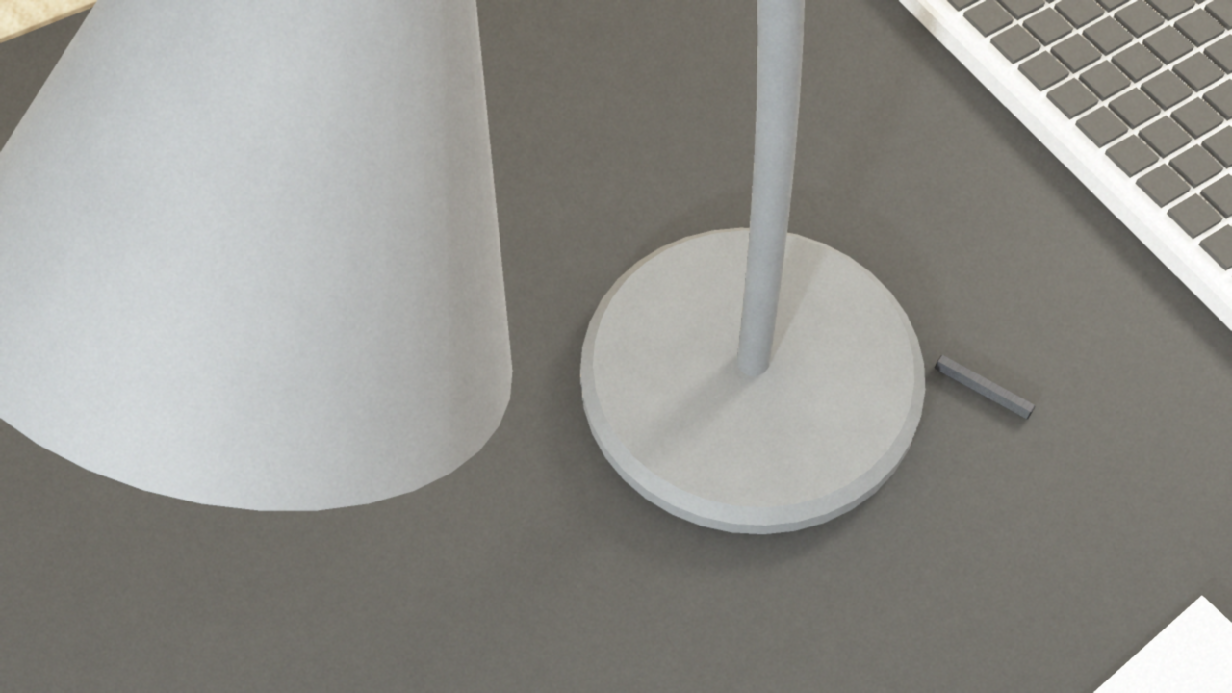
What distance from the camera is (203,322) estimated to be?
0.790 ft

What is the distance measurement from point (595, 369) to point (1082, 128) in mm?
243

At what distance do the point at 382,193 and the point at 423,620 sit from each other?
35.5cm

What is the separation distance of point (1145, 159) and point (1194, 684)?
0.23m

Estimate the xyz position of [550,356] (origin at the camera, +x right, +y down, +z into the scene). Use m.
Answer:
(-0.027, 0.004, 0.633)

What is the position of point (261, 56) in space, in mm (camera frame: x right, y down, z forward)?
(-53, -43, 232)

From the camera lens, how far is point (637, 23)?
2.385 feet

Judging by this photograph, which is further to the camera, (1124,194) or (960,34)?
(960,34)

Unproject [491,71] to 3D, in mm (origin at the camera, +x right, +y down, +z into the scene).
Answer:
(-57, -126, 712)

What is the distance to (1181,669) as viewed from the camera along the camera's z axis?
1.825 ft

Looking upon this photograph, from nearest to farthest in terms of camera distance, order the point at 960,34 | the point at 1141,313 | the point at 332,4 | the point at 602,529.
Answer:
1. the point at 332,4
2. the point at 602,529
3. the point at 1141,313
4. the point at 960,34

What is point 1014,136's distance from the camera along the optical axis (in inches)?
27.21

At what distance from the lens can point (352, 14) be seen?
0.23 metres

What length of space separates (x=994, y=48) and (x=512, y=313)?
0.825ft

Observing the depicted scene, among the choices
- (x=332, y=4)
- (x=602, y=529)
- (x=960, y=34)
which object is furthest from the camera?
(x=960, y=34)

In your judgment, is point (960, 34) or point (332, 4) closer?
point (332, 4)

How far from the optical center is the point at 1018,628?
0.57 metres

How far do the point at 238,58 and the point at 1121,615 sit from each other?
0.44 metres

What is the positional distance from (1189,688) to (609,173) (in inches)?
12.35

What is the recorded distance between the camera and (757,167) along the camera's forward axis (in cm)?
49.3

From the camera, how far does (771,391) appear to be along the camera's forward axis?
604mm

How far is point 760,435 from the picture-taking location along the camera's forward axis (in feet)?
1.95
